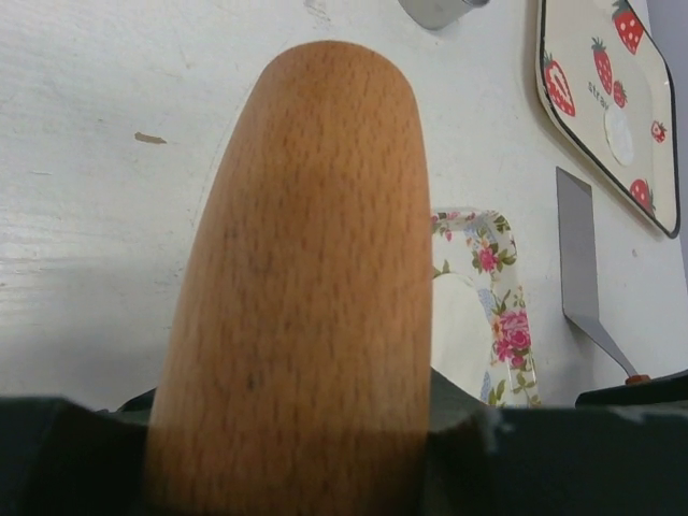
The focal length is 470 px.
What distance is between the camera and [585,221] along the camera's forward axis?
0.45m

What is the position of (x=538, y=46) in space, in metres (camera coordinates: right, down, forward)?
(0.166, -0.181, 0.399)

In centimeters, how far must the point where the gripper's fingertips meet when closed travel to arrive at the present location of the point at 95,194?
10.2

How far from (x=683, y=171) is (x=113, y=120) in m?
0.77

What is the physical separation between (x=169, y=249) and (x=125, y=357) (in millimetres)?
45

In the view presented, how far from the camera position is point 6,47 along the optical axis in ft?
0.54

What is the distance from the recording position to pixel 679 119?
2.248 ft

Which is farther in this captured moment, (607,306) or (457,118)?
(607,306)

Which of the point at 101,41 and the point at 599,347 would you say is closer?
the point at 101,41

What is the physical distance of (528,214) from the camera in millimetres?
382

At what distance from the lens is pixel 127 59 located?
0.19 meters

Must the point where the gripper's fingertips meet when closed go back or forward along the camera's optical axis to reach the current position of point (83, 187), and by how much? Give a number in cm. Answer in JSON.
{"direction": "forward", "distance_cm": 2.3}

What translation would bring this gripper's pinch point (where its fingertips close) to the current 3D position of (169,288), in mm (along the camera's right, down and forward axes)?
(-65, -6, 39)

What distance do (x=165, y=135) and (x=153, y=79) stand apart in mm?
25

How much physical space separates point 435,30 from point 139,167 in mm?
242

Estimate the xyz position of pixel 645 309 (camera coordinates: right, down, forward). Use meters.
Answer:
(0.342, 0.058, 0.525)

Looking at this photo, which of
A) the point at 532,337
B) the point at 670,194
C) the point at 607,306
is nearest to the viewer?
the point at 532,337

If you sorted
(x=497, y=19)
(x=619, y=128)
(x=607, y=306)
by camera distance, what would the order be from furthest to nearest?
(x=619, y=128)
(x=607, y=306)
(x=497, y=19)

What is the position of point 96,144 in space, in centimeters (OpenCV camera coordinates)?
(-9.5, -4.4, 17.7)

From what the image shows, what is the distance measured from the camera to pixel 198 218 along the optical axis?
0.656ft

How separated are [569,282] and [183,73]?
1.169ft

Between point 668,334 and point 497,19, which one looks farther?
point 668,334

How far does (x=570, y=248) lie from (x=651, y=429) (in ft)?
1.42

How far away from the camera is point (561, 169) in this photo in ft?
1.41

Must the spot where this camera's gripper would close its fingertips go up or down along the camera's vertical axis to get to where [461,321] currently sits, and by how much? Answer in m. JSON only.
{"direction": "down", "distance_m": 0.022}

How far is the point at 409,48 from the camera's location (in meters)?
0.31

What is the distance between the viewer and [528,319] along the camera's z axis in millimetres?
361
